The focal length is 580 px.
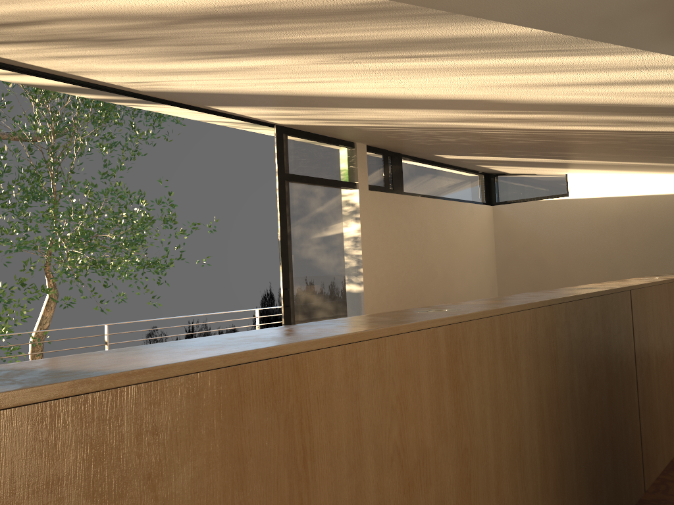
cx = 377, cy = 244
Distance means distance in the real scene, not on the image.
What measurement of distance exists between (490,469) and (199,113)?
13.9ft

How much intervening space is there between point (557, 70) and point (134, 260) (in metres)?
6.74

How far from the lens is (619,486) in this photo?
245cm

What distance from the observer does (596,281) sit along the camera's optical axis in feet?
24.5

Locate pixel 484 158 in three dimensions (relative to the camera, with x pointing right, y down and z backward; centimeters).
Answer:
(122, -98, -666)

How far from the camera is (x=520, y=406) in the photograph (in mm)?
1781

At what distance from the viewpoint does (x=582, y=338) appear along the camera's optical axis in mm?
2234

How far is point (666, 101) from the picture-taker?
327cm

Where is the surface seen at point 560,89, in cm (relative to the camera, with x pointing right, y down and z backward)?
(99, -84, -316)

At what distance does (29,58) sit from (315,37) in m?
1.93

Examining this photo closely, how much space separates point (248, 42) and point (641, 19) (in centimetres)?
168

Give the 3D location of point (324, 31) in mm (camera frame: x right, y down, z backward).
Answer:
(-226, -902, -2466)

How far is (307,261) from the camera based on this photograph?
5.46 m

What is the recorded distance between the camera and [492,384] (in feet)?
5.42

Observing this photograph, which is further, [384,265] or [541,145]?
[384,265]

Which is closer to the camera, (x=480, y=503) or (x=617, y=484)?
(x=480, y=503)

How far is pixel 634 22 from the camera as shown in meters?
2.18

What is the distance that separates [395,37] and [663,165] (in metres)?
4.65

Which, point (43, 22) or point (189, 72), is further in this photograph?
point (189, 72)

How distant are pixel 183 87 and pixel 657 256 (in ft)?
18.9

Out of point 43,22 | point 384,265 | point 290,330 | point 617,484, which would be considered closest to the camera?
point 290,330

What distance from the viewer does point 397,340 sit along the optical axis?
1.32 m

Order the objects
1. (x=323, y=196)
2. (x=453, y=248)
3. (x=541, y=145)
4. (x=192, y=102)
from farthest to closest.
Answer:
(x=453, y=248) > (x=323, y=196) > (x=541, y=145) > (x=192, y=102)
